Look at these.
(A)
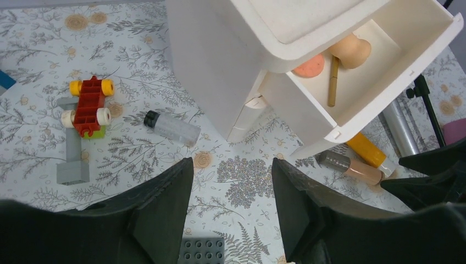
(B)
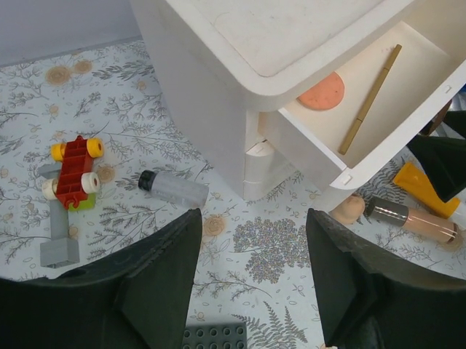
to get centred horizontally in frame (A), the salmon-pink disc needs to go left.
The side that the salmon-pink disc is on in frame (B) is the right.
